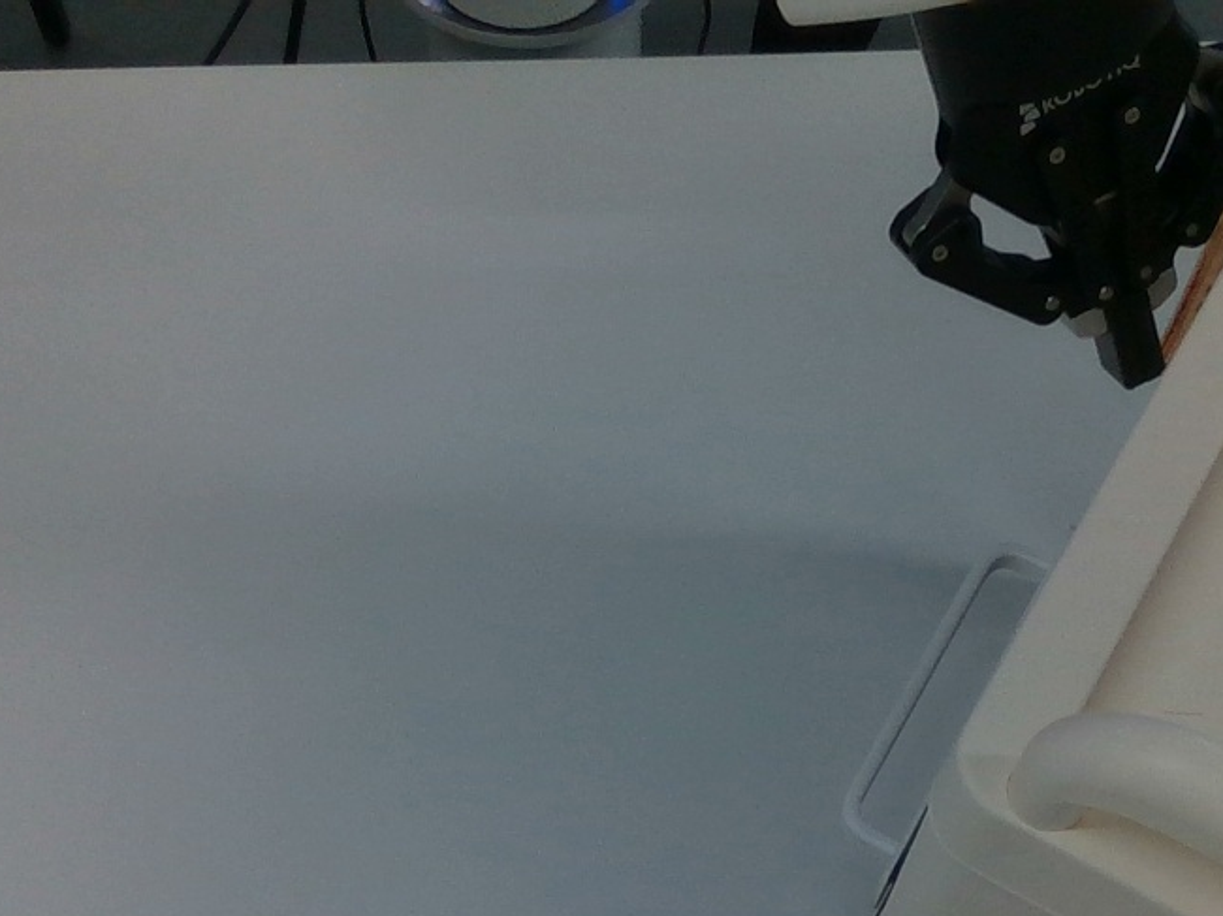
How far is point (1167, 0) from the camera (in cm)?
48.7
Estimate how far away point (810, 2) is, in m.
0.44
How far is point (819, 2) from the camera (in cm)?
43.8
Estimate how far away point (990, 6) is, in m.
0.47
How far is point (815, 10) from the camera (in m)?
0.44
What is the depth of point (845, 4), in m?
0.43
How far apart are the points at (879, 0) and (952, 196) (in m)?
0.11
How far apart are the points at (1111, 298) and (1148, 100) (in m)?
0.07
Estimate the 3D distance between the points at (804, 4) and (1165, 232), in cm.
17.4
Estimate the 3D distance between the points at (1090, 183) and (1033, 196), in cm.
1.9
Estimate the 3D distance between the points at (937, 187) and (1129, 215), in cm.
6.3
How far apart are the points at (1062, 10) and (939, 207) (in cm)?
7.7
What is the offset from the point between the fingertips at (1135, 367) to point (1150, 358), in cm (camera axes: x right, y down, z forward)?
0.2, -0.1, -1.1
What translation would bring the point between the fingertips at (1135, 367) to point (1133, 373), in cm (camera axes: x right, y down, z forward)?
-0.4, 0.4, -1.2
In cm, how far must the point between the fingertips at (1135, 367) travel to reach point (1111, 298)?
4.2
